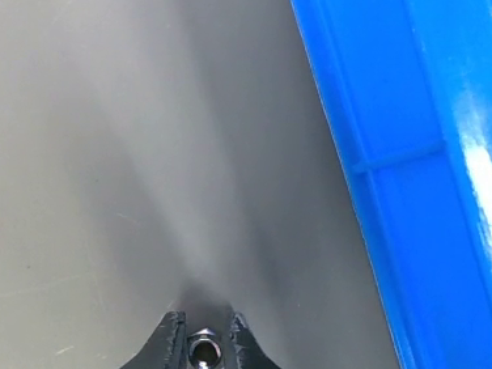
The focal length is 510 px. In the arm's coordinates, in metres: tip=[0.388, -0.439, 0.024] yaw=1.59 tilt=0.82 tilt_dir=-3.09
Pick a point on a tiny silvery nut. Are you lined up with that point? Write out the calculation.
Tiny silvery nut: pixel (204, 353)
Where the gripper would land if lowered straight down: (205, 324)
Offset right in the picture ≈ 0.000 m
Offset up in the picture ≈ -0.009 m
Picture right, in the arm's axes = (cos(yaw), sin(yaw)) = (cos(1.59), sin(1.59)) = (-0.019, 1.000)
Picture up, in the arm's axes = (-sin(yaw), cos(yaw)) = (-1.000, -0.019)
Move = offset right × picture right + offset up × picture up = 0.000 × (-0.019, 1.000) + (-0.009) × (-1.000, -0.019) = (0.009, 0.000) m
New position = tip + move = (0.388, -0.439) + (0.009, 0.000) = (0.397, -0.439) m
Length of the move = √(0.009² + 0.000²) = 0.009 m
Lined up (within 0.02 m)? 0.009 < 0.02, so yes
